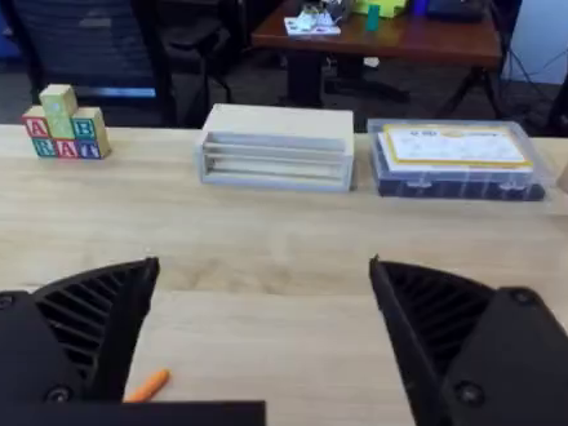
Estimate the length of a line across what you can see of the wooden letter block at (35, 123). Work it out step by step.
Real span ≈ 3.7 cm
Endpoints: (30, 108), (40, 137)
Span in pixels = √((40 − 30)² + (137 − 108)²) = 31 px
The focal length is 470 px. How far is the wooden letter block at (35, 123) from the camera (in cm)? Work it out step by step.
Distance from the camera = focal length × real span / span in pixels = 470 × 3.7 / 31 = 56.1 cm
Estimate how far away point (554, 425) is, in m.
0.10
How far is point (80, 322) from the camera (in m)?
0.14
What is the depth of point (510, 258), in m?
0.47
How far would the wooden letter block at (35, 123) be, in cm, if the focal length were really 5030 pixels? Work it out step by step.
Distance from the camera = focal length × real span / span in pixels = 5030 × 3.7 / 31 = 600.4 cm
